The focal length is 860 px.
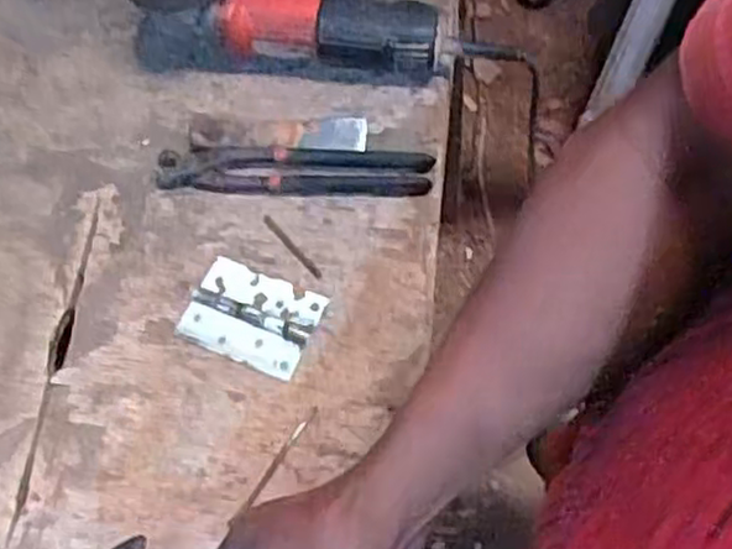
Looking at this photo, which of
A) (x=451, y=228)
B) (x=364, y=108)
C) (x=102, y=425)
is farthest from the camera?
(x=451, y=228)

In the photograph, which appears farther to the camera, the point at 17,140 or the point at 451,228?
the point at 451,228

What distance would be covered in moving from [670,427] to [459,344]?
0.107m

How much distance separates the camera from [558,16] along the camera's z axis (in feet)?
4.546

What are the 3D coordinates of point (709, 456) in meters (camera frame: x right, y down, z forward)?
(0.124, 0.066, 0.307)

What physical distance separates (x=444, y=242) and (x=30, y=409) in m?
0.720

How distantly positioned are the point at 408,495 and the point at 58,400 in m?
0.326

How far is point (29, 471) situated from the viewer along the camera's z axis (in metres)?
0.626

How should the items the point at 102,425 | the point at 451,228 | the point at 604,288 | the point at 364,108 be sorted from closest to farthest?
the point at 604,288, the point at 102,425, the point at 364,108, the point at 451,228

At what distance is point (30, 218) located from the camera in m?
0.716

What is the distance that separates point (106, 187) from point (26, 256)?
83 mm

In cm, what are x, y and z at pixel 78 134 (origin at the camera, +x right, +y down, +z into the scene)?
(-24.2, -11.9, 73.5)

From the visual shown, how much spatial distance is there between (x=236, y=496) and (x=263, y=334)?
0.117m

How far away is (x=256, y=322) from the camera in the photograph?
0.650 metres

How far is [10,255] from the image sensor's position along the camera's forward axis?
0.701 meters

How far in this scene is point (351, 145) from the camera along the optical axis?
0.697 metres

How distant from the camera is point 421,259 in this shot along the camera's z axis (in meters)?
0.665

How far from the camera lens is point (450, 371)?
1.349ft

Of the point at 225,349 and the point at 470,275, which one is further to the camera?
the point at 470,275

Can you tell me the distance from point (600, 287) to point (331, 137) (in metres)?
0.373

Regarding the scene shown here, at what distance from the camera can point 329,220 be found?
0.685m

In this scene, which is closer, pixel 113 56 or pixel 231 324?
pixel 231 324

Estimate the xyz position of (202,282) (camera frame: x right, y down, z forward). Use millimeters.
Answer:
(-126, 6, 674)
